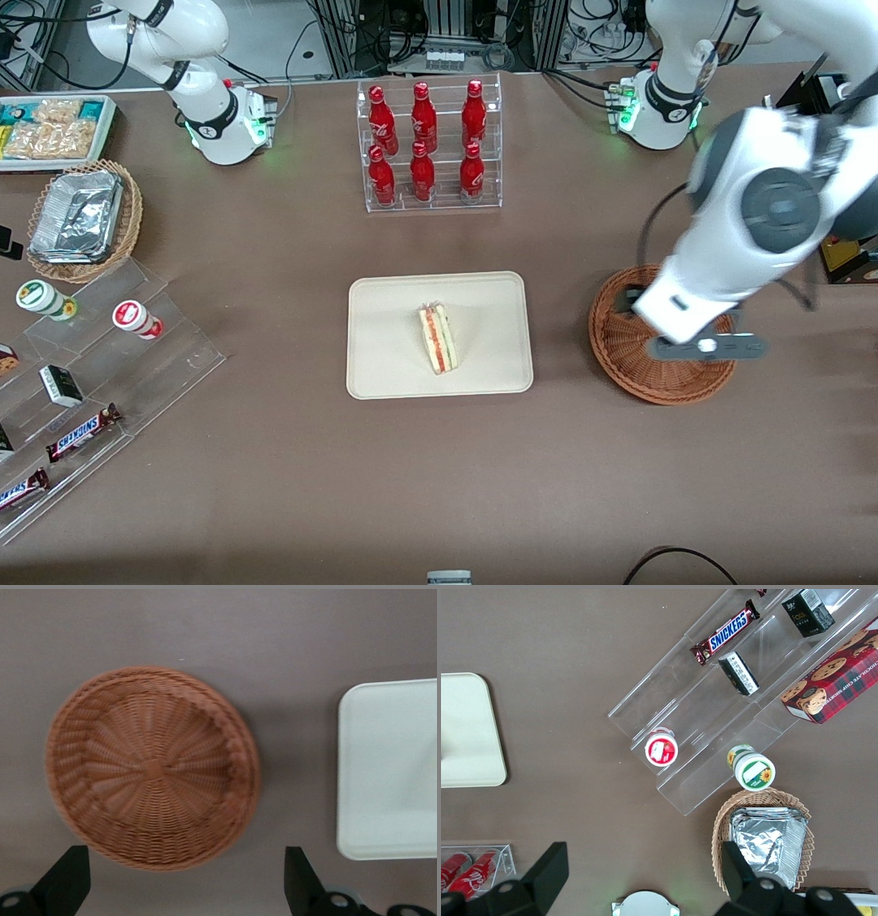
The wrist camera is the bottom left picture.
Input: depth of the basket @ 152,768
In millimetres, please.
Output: 487 millimetres
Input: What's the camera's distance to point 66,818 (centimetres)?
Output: 47.3 centimetres
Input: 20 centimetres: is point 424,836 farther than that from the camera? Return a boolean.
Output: true
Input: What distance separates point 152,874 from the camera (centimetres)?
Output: 55.1 centimetres
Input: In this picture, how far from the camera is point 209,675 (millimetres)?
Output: 454 millimetres
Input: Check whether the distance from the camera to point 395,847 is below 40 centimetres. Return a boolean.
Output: false
